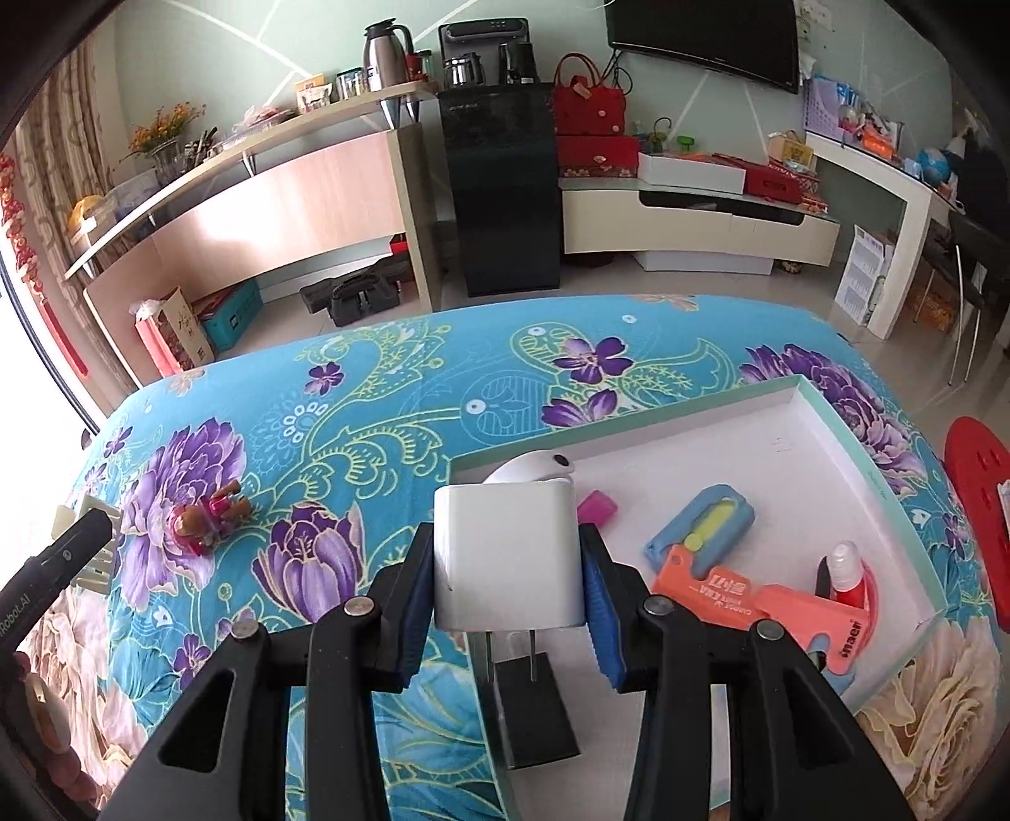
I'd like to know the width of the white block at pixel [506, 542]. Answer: It measures about 3.9 cm.
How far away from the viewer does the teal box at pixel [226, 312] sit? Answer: Maybe 124.1 cm.
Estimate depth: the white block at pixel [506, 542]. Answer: The camera is 9.9 cm from the white block at pixel [506, 542].
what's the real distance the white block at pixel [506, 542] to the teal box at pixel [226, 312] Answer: roughly 170.1 cm
